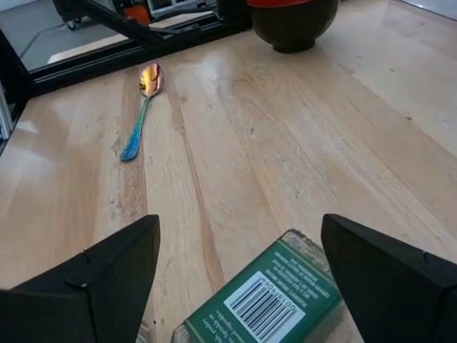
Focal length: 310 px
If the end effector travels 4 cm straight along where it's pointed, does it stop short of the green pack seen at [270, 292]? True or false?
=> false
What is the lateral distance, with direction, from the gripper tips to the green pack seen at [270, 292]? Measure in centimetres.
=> right by 1.7
